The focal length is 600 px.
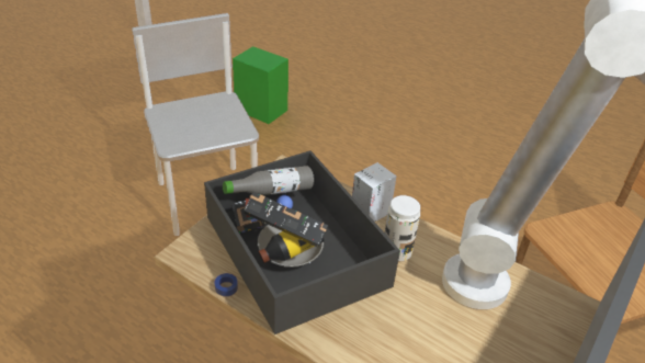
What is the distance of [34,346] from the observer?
2.19 meters

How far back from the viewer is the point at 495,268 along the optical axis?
50.28 inches

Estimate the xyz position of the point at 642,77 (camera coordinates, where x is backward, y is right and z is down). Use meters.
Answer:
(-0.987, 0.495, -0.163)

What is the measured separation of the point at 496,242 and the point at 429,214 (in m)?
1.66

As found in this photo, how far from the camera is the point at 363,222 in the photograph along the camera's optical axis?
140.6 centimetres

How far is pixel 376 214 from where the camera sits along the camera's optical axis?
60.41 inches

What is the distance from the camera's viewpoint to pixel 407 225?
1367 mm

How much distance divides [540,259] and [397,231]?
5.067 ft

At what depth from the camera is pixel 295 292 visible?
121.0 centimetres

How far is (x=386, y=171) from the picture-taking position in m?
1.51

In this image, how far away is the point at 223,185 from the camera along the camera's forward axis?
143.7cm

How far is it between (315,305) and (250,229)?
11.01 inches

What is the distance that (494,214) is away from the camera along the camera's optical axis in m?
1.23

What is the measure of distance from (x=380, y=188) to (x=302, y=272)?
11.11 inches

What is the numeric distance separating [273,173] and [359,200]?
0.747ft

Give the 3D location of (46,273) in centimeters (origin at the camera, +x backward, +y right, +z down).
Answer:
(-246.2, -118.5, 40.0)

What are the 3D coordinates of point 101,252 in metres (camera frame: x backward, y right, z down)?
(-2.574, -0.983, 0.320)
